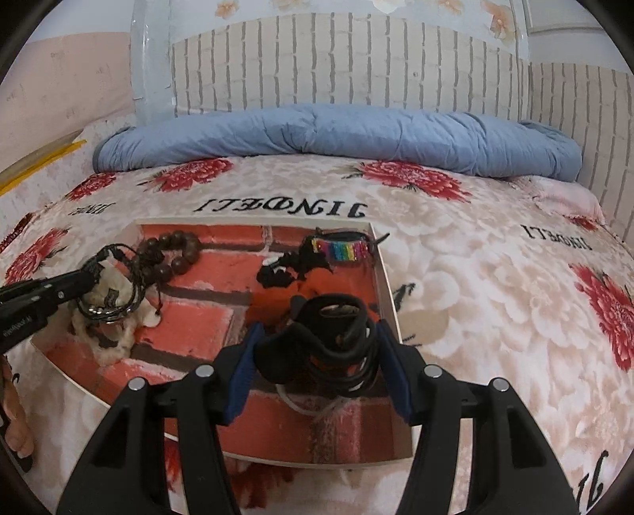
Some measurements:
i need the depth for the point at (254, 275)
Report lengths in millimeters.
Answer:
241 mm
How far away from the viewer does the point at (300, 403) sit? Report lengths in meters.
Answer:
0.14 m
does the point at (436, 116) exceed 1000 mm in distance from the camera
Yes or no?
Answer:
no
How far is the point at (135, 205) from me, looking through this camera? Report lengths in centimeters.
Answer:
41 cm
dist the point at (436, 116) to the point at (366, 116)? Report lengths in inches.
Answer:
10 in
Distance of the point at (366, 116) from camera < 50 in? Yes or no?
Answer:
yes
